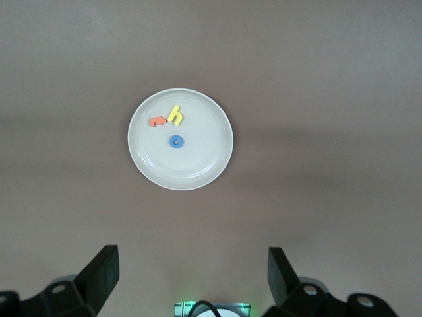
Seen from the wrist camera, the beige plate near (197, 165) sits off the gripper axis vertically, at 0.6 cm up.
